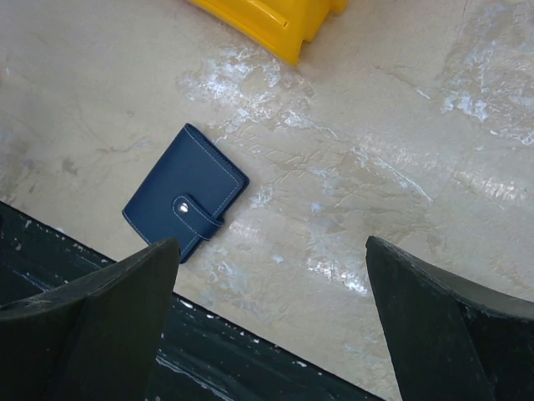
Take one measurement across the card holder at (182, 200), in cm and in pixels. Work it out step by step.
Actual size: about 8.0 cm
Edge pixels: (151, 170), (223, 223)
Apparent size = sqrt((223 - 151)^2 + (223 - 170)^2) = 89 px
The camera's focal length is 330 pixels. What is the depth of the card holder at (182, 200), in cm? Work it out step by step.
Distance = focal length * actual size / apparent size = 330 * 8.0 / 89 = 29.7 cm
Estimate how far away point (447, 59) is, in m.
0.225
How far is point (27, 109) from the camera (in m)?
0.350
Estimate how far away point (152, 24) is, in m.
0.296
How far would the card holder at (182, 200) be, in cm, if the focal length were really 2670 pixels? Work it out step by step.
Distance = focal length * actual size / apparent size = 2670 * 8.0 / 89 = 240.0 cm
